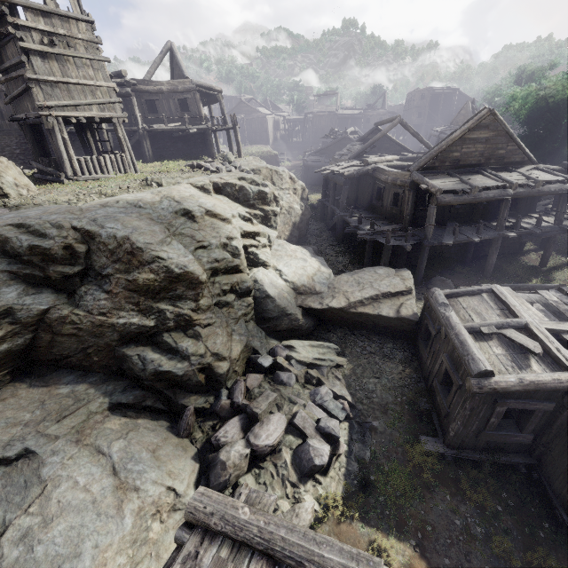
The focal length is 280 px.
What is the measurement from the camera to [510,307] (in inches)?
376

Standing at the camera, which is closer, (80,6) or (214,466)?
(214,466)

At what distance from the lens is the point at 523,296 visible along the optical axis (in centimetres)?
1035

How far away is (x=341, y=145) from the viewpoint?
35.3 meters

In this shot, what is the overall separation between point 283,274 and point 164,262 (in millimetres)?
6403

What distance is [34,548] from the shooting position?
5.52 meters

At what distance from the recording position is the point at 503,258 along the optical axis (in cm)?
1950

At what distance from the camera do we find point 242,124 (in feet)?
184

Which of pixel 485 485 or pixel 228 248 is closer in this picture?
pixel 485 485

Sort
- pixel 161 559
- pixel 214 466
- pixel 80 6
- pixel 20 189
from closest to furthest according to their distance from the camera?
pixel 161 559
pixel 214 466
pixel 20 189
pixel 80 6

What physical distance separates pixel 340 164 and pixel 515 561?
22.6 m

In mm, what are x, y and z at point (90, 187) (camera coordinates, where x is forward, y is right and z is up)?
(12234, -8316, 4148)

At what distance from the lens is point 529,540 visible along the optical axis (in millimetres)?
6848

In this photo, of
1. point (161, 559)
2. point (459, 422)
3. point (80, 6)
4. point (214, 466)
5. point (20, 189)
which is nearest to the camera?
point (161, 559)

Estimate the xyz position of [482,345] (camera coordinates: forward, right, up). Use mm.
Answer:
(8617, 6019, -1872)

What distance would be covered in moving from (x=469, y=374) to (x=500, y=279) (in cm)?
1277

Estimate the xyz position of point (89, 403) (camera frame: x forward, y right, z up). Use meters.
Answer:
(8.16, -5.60, -3.43)

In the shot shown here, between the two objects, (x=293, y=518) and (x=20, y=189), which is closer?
(x=293, y=518)

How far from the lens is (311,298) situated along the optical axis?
13.0 metres

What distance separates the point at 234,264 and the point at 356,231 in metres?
10.0

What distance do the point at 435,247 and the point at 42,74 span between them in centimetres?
2203

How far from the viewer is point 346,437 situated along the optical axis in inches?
346

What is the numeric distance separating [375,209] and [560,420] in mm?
16024
